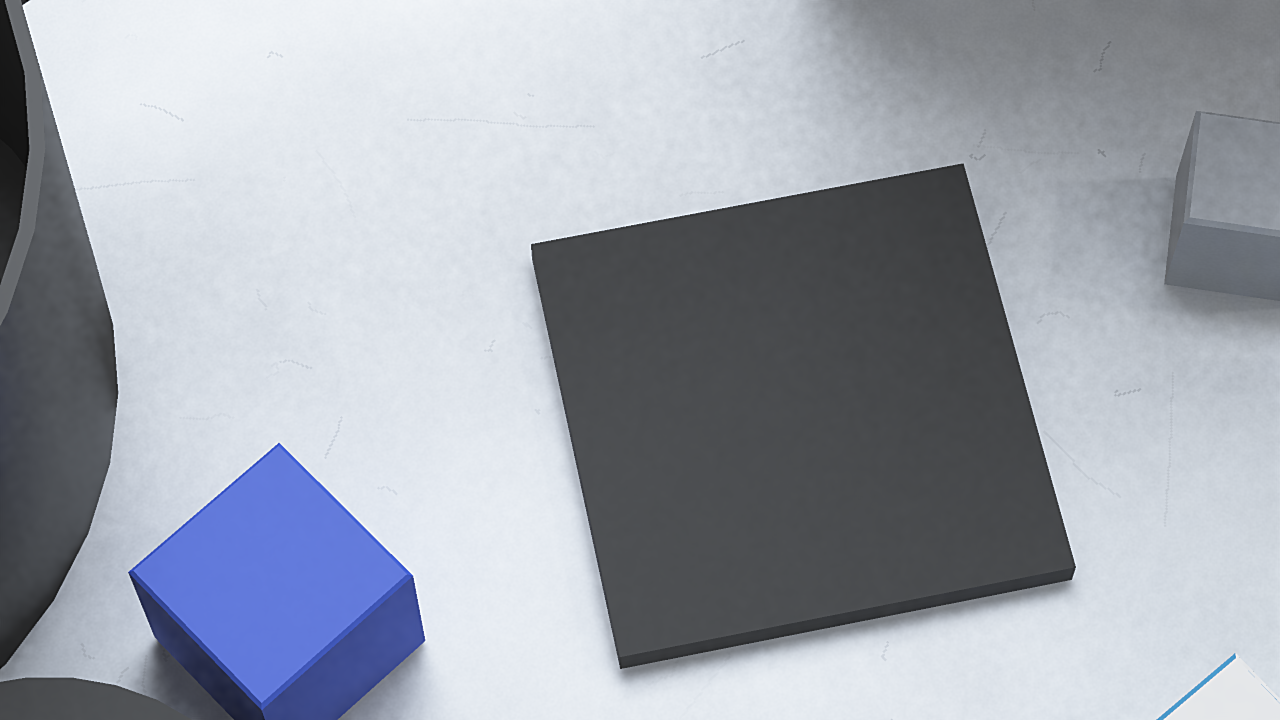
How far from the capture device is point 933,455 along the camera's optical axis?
72.5 cm

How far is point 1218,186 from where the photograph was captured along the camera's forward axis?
0.72 meters

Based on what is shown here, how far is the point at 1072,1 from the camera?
78.1 centimetres

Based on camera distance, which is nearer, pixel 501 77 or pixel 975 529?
pixel 975 529

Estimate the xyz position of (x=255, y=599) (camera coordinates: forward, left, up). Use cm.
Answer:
(67.6, 7.8, -4.9)

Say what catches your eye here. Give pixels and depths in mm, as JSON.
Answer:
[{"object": "cube", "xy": [280, 598], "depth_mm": 676}]

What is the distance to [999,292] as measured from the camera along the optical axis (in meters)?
0.74

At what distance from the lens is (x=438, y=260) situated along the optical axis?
2.472ft

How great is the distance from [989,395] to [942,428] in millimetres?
13

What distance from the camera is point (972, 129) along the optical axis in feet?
2.52

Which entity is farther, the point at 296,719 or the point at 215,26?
the point at 215,26

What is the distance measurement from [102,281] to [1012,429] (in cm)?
20.7

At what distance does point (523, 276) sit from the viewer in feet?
2.47

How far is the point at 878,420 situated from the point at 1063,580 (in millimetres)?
53

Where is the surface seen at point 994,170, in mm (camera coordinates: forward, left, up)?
(762, -81, 43)

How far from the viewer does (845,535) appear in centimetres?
71.7

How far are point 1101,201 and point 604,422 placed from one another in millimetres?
127
